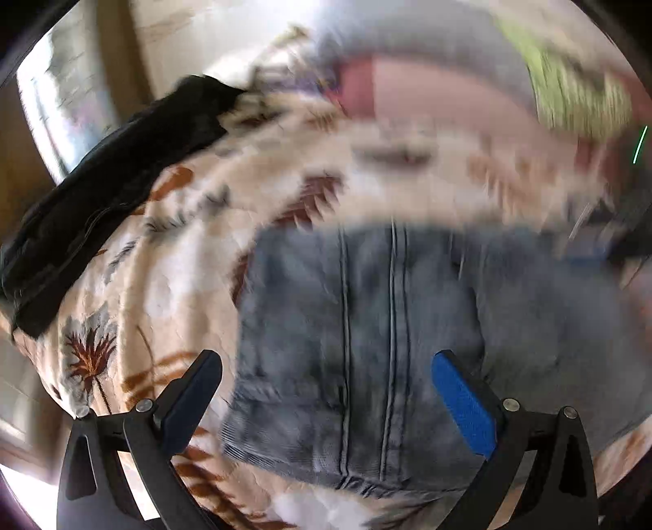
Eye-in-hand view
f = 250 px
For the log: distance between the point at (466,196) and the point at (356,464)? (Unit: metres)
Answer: 0.305 m
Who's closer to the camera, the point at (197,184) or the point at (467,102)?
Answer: the point at (197,184)
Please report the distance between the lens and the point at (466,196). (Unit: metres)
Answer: 0.267 m
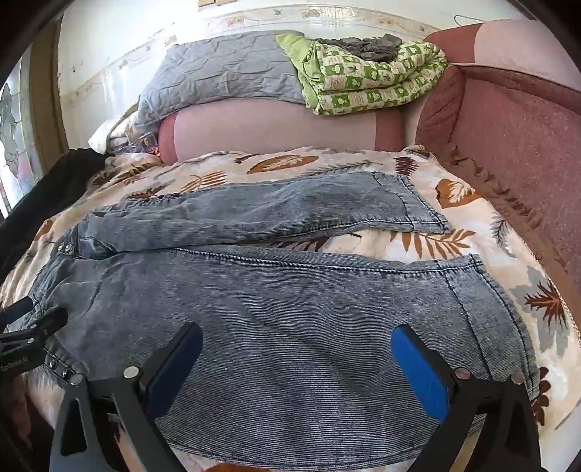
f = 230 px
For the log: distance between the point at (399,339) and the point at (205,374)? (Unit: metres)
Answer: 0.134 m
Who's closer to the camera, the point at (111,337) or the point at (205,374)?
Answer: the point at (205,374)
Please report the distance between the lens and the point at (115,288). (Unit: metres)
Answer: 0.200 m
